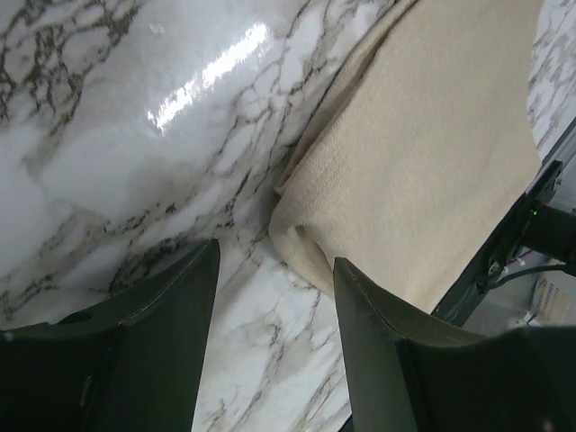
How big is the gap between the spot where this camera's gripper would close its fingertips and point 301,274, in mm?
48

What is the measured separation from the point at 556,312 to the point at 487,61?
734 millimetres

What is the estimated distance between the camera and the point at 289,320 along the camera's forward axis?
0.215 metres

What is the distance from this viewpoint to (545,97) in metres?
0.364

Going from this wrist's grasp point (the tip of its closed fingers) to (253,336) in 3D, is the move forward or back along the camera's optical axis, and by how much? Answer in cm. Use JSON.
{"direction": "forward", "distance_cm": 4.9}

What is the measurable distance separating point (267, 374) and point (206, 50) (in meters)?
0.189

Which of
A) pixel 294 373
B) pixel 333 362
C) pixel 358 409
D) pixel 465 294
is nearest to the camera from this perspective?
pixel 358 409

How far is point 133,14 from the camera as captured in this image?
0.333 ft

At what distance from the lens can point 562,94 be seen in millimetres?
398

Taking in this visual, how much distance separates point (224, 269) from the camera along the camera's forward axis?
0.164 meters

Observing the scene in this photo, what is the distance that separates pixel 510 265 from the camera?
1.617ft

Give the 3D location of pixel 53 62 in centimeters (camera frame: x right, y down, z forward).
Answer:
(-6.4, -4.3, 9.4)

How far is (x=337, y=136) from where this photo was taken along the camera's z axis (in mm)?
157

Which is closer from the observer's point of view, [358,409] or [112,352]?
[112,352]

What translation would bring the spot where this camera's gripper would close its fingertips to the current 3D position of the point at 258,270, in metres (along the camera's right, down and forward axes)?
(-0.010, 0.007, 0.030)

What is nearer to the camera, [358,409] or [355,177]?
[358,409]

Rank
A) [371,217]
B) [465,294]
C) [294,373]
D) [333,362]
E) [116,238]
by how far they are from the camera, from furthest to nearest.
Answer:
[465,294] → [333,362] → [294,373] → [371,217] → [116,238]

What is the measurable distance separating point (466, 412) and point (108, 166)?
115 mm

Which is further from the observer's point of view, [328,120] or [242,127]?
[328,120]

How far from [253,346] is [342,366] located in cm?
12.4

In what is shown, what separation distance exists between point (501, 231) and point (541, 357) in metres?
0.481

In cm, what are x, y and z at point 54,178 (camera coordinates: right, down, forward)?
(-7.1, -1.2, 10.5)

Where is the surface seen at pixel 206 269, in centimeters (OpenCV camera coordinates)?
(-3.1, 1.8, 12.9)

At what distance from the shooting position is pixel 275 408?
0.249m

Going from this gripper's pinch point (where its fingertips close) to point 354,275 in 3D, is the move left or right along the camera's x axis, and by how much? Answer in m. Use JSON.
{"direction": "right", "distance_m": 0.027}

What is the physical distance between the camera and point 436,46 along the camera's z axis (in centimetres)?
20.0

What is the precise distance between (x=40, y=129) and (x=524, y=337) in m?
0.119
